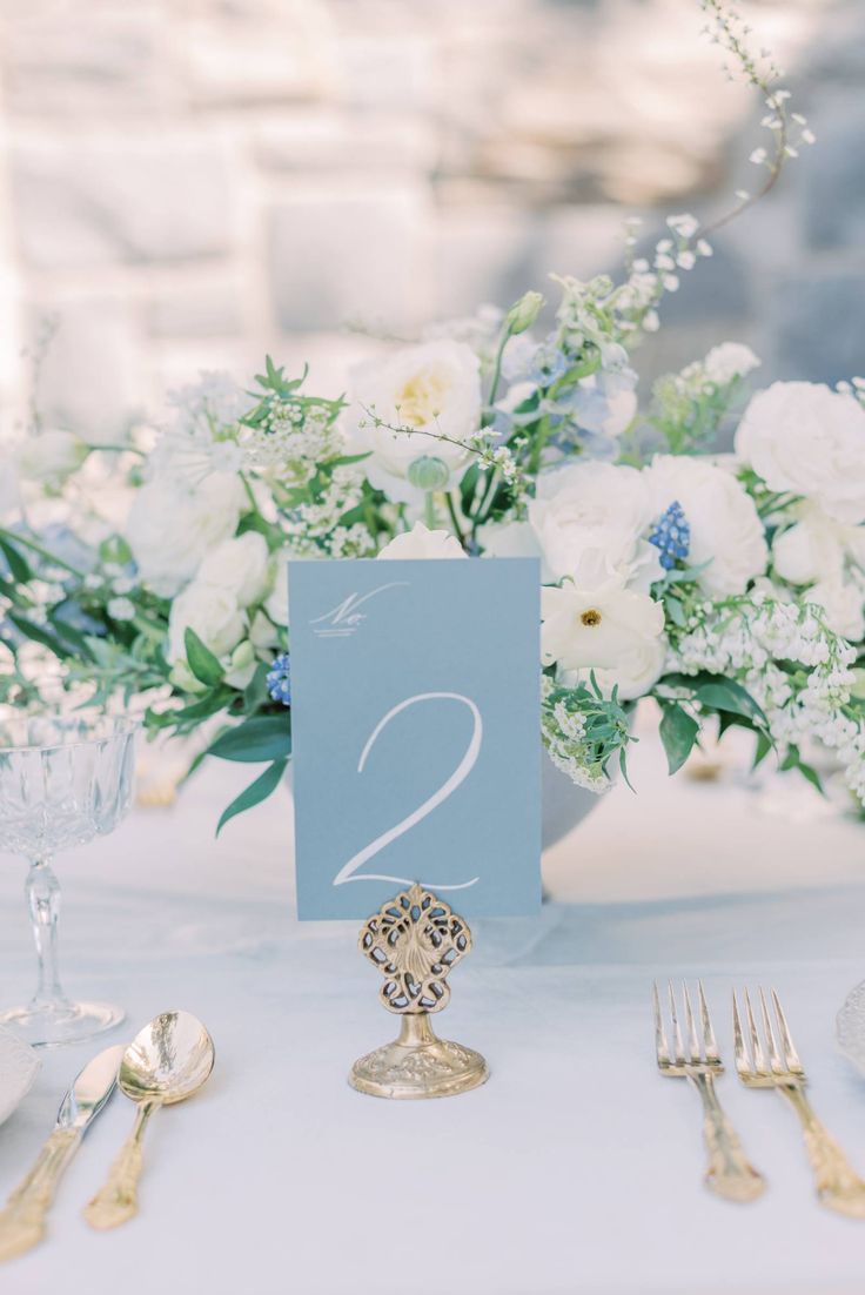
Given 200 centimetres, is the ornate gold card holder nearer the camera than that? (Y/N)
Y
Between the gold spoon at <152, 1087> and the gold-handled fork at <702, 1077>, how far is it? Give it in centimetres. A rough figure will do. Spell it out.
twenty-six centimetres
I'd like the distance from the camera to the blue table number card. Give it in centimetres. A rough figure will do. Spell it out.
ninety-five centimetres
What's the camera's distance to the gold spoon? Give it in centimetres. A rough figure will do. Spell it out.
ninety-four centimetres
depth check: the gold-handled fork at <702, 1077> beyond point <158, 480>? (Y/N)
N
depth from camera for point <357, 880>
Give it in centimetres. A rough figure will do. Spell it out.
ninety-six centimetres
